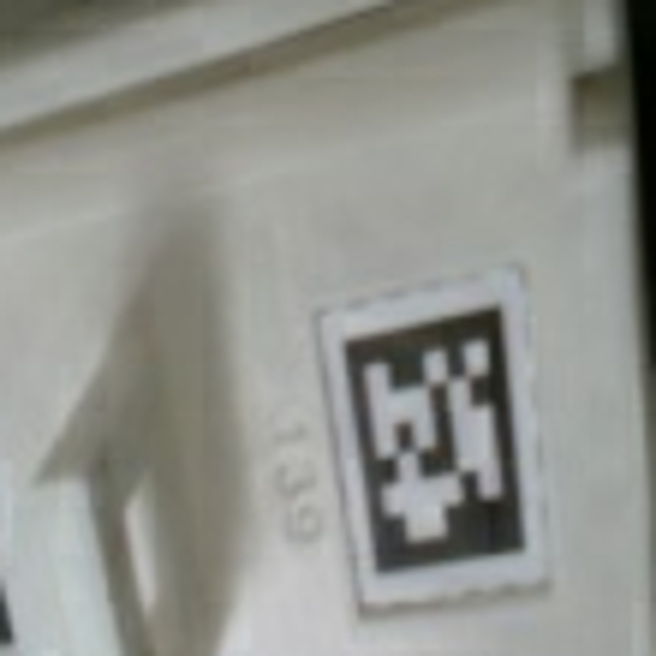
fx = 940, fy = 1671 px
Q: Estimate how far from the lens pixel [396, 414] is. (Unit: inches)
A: ~4.6 in
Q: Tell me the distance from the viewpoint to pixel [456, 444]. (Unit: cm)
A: ~11.5 cm
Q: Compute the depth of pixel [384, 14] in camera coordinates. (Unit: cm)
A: ~10.5 cm
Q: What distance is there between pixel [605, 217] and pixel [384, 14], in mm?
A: ~28 mm
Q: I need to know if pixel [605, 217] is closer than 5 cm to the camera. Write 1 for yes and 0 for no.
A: 0
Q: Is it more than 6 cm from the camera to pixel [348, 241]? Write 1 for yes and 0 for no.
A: 1
